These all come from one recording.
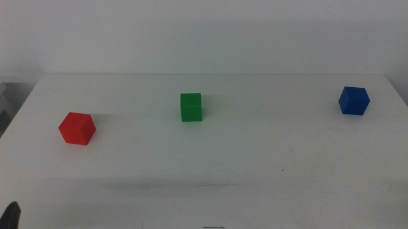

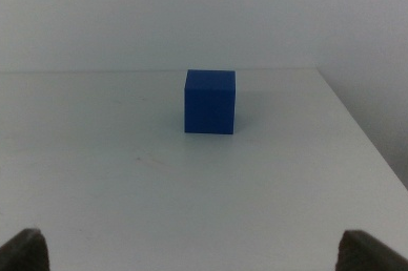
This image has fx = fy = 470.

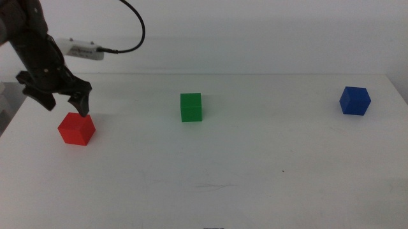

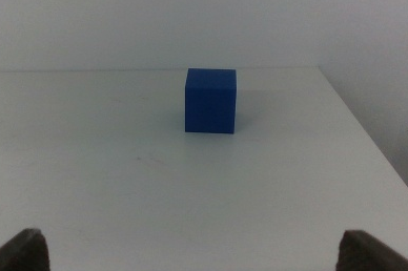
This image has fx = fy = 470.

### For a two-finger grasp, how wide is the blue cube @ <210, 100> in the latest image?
~4.9 centimeters

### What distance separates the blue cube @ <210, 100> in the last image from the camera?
~46.7 centimeters

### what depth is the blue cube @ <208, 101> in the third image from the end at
~46.8 centimeters

